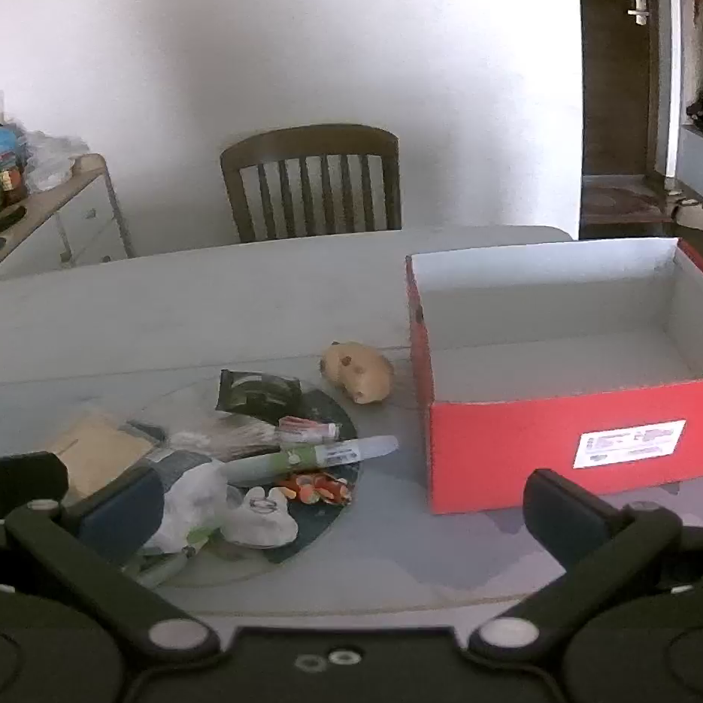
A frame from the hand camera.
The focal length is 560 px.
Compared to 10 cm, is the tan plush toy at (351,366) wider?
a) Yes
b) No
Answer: b
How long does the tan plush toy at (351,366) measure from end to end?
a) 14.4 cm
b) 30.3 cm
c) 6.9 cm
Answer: c
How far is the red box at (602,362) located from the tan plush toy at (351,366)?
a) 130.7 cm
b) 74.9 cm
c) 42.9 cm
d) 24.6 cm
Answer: d
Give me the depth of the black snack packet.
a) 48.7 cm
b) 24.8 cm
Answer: a
